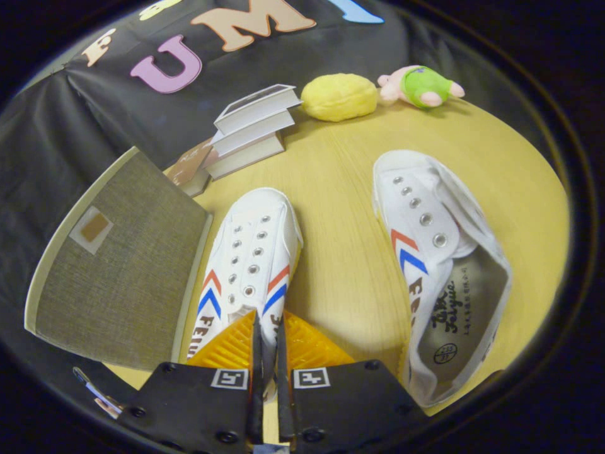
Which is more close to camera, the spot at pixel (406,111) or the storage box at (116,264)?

The storage box at (116,264) sits closer.

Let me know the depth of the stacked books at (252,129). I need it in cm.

Around 34.5cm.

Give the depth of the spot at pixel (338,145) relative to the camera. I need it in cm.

Roughly 32.3cm from the viewpoint.

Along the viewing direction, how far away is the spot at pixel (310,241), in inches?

8.5in, roughly.

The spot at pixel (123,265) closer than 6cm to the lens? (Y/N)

N

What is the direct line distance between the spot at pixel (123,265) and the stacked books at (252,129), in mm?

Looks like 338mm.

